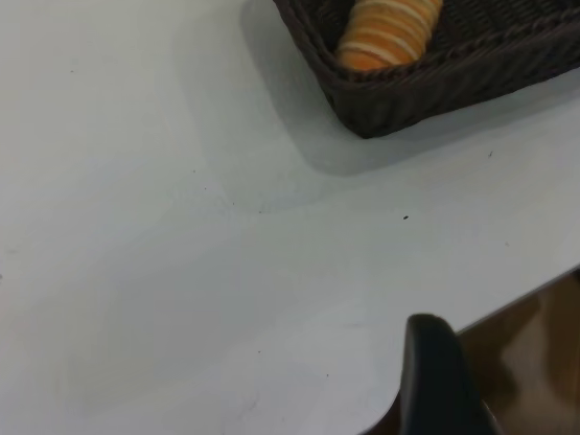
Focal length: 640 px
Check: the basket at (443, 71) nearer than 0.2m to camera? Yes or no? No
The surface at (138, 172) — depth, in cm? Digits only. 48.3
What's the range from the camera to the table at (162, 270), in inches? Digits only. 17.6
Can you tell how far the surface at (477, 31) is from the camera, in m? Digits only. 0.527
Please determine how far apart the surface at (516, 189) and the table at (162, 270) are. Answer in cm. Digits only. 26.4
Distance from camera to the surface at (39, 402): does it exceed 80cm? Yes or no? No
